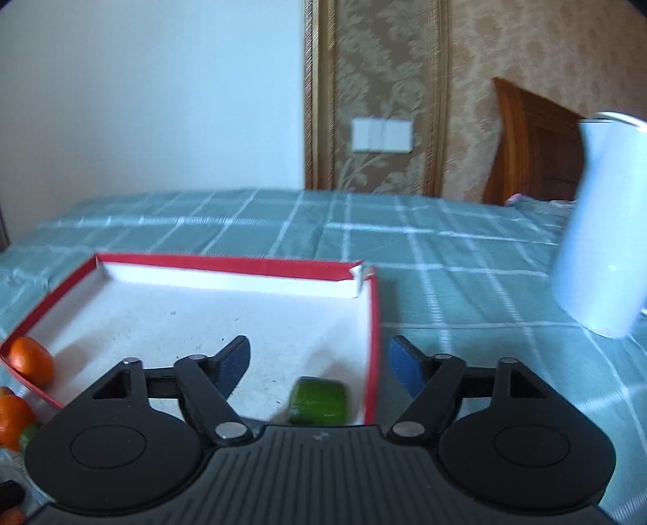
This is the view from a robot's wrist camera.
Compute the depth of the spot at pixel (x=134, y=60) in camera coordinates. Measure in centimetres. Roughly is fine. around 59 centimetres
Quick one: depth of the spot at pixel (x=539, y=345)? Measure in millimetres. around 218 millimetres
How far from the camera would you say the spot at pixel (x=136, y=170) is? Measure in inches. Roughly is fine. around 30 inches
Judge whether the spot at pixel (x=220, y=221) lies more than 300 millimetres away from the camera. yes
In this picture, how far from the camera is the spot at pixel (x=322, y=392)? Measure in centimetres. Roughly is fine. around 16 centimetres
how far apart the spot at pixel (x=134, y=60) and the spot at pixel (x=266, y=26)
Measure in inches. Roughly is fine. around 16 inches
